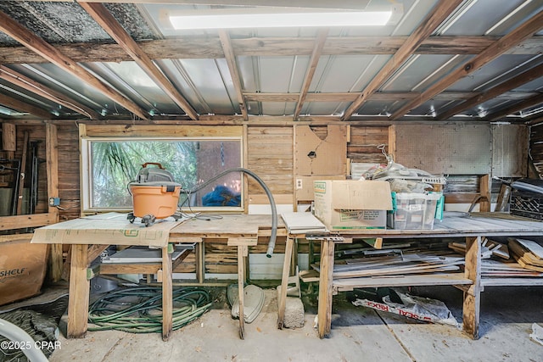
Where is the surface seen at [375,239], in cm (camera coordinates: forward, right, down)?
(190, 92, 52)

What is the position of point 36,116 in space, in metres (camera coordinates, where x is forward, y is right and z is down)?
(2.77, -3.05, -0.84)

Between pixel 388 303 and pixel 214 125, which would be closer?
pixel 388 303

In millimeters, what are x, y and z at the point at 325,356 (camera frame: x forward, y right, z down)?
(1694, 427, 1390)

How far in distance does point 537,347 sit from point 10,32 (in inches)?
173

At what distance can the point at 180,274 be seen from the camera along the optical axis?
2.90 metres

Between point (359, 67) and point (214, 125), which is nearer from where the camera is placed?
point (359, 67)

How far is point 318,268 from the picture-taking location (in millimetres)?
2277

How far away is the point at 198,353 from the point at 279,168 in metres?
2.08

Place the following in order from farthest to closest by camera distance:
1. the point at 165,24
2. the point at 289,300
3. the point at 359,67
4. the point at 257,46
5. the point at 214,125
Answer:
the point at 214,125 → the point at 289,300 → the point at 359,67 → the point at 257,46 → the point at 165,24

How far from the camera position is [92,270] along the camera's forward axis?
6.29ft

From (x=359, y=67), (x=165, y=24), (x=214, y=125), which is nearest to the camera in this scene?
(x=165, y=24)

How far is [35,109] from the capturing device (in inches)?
100

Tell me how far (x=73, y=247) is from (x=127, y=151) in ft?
4.94

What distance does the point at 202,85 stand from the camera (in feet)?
6.79

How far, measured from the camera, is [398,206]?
1817mm

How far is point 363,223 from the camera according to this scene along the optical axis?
1828 millimetres

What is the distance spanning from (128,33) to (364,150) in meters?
2.77

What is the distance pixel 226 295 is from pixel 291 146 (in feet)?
6.70

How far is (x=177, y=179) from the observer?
2910 mm

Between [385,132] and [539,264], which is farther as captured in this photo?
[385,132]

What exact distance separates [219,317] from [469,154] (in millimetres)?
3737

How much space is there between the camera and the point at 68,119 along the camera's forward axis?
2.87 m
